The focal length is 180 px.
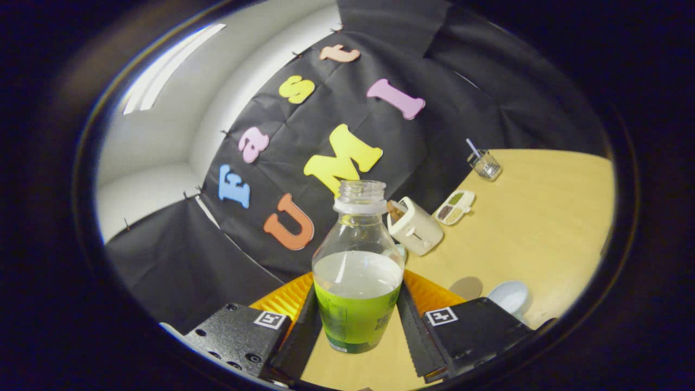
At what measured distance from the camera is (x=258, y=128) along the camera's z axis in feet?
3.049

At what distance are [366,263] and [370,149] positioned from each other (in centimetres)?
77.9

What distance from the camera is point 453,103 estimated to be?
2.096 ft

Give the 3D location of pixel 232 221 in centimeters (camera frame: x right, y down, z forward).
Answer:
(-85.5, 18.5, 101.6)

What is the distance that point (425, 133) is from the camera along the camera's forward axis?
28.13 inches

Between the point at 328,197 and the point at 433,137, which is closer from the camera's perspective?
the point at 433,137

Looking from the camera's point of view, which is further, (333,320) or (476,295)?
(476,295)

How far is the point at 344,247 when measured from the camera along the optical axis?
0.097 m

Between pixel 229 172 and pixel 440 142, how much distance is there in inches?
52.30

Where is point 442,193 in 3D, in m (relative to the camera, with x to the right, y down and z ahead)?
(0.425, -0.030, 0.749)

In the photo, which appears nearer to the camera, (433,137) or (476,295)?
(476,295)

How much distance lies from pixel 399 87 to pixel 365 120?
29.5 cm

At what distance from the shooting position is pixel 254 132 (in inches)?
36.90

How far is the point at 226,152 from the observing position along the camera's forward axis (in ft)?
3.297

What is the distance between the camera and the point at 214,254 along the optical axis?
780mm

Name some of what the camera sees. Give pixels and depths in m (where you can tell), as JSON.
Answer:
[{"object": "clear bottle", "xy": [358, 271]}, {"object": "straw", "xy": [473, 147]}, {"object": "round brownish coaster", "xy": [467, 288], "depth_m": 0.265}, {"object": "cream toaster", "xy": [415, 227], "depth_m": 0.497}, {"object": "small divided tray", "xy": [455, 208], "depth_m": 0.506}, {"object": "wooden table", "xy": [543, 227]}]

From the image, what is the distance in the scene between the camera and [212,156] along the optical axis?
105.2 cm
